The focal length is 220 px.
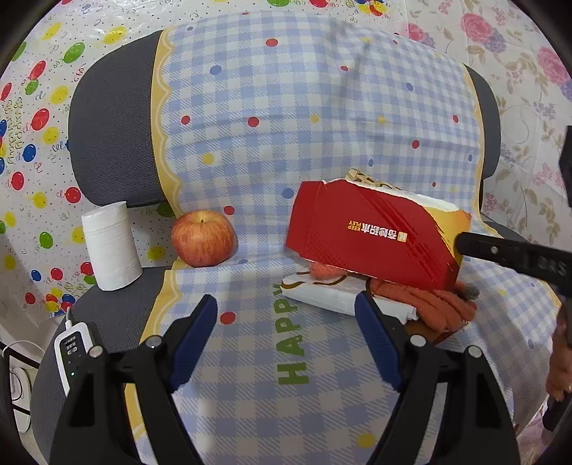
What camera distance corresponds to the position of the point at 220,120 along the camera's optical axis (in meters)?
0.221

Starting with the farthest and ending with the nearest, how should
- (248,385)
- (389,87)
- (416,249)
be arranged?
1. (389,87)
2. (416,249)
3. (248,385)

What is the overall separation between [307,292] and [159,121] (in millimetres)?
263

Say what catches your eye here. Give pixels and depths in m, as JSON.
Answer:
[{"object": "red apple", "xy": [204, 238], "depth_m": 0.244}, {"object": "white plastic packet", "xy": [333, 297], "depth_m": 0.182}, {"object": "orange knitted glove", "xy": [429, 304], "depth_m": 0.141}, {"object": "white paper roll", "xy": [111, 247], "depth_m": 0.207}, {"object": "blue-and-white checked cloth", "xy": [286, 107], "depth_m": 0.220}, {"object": "torn red-and-yellow cardboard carton", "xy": [375, 236], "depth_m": 0.182}]

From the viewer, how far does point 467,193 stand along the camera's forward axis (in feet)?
1.076

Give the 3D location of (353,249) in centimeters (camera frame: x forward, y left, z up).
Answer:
(19.3, -6.1, -0.8)

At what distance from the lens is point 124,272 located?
226 millimetres

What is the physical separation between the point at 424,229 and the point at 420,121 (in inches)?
9.03

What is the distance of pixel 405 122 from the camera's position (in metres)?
0.259

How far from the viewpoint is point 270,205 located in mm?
286

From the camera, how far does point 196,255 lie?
0.246m

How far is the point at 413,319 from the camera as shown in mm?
134

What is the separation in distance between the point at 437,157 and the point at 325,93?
0.227m

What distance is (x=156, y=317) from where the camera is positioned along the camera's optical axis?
0.198 metres

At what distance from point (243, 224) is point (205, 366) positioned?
0.647ft

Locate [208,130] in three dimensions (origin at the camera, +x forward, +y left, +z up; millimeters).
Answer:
(224, 90, 130)

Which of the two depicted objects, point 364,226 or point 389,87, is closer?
point 364,226

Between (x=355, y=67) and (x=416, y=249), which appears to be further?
(x=355, y=67)
